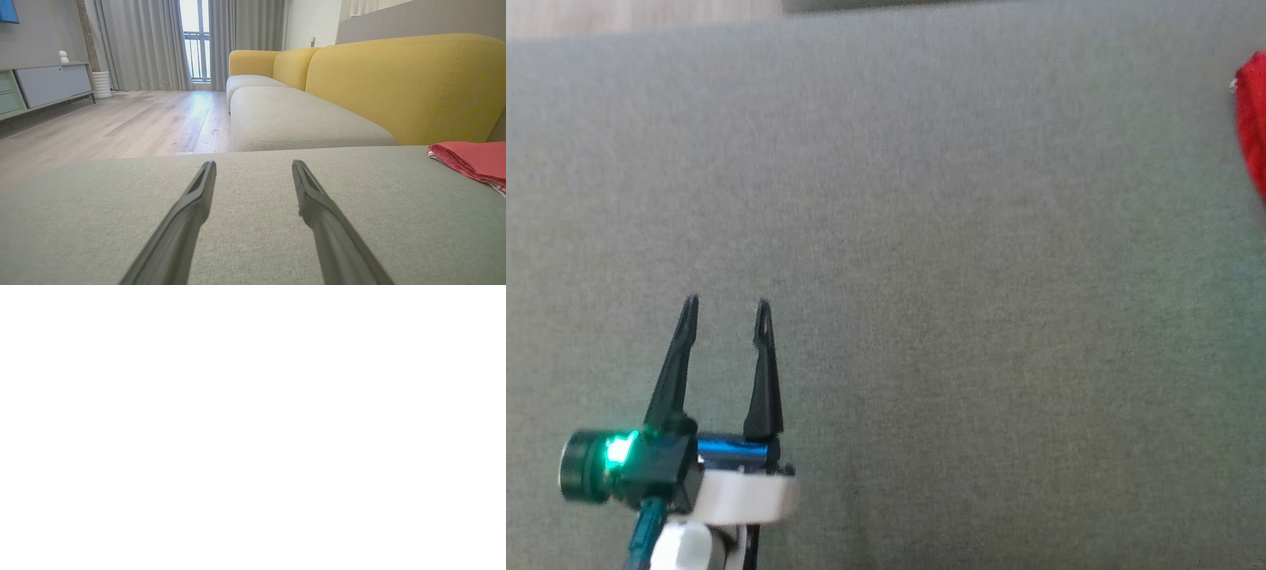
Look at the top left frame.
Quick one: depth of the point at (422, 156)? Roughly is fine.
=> Maybe 42 cm.
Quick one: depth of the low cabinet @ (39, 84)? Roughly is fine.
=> Maybe 160 cm.
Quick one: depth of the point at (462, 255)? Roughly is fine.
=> Maybe 19 cm.
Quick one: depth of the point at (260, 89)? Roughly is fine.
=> Maybe 129 cm.
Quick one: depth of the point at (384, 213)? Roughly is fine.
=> Maybe 24 cm.
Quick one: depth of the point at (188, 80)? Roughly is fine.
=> Maybe 345 cm.
